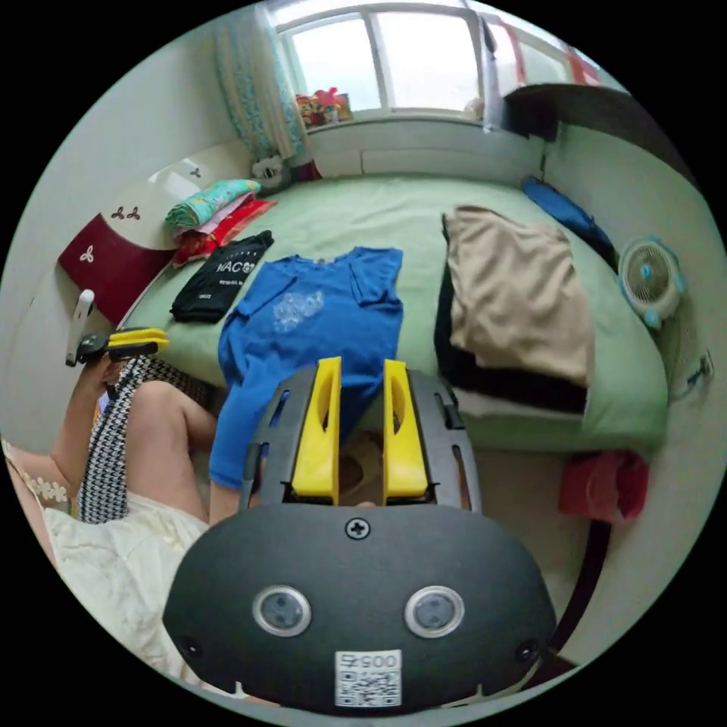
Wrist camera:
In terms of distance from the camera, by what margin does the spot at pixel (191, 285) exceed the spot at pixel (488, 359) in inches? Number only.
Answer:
13.0
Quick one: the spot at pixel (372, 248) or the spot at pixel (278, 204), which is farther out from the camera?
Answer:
spot at pixel (278, 204)
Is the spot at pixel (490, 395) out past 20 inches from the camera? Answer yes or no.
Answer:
No.
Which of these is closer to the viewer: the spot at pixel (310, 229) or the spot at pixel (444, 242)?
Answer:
spot at pixel (444, 242)
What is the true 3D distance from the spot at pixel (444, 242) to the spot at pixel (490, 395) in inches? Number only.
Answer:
19.2
